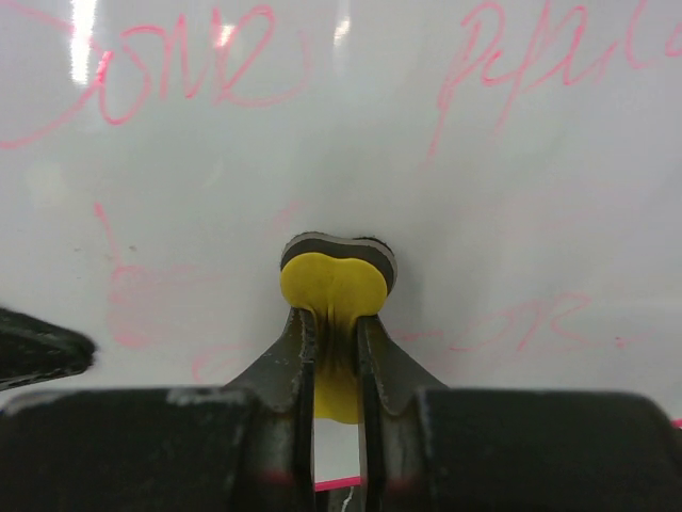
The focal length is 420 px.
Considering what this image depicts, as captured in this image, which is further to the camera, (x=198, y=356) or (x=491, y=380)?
(x=491, y=380)

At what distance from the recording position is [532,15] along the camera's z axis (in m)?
0.11

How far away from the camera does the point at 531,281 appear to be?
0.512 feet

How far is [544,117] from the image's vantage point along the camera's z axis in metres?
0.12

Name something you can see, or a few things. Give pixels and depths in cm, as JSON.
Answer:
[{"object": "yellow eraser", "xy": [331, 280], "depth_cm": 12.4}]

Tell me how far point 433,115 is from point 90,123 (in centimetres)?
9.4

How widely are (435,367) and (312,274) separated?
0.08 meters

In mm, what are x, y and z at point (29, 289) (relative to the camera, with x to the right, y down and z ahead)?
(-101, 9, 132)

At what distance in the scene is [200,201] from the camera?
12.5 centimetres

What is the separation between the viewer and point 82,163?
0.12m

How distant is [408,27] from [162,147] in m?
0.07

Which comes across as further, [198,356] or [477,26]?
[198,356]

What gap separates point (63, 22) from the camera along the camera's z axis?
99 millimetres

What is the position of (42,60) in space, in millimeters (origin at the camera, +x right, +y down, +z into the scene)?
(-75, -49, 102)

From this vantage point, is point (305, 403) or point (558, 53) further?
point (558, 53)

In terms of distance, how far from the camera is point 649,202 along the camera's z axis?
0.476 feet

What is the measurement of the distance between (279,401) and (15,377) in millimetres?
125

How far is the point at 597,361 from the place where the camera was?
18.6 cm
